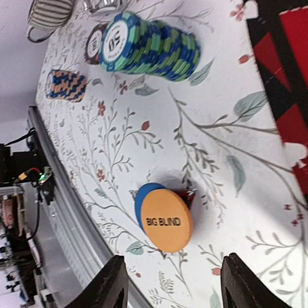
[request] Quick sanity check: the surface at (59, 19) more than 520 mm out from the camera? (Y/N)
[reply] N
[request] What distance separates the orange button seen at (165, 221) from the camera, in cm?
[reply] Roughly 15.1 cm
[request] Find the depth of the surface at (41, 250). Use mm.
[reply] Roughly 561 mm
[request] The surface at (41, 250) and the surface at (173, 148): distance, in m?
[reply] Roughly 0.606 m
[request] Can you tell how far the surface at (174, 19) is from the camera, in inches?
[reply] Roughly 6.3 in
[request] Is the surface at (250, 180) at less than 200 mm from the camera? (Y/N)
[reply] Y
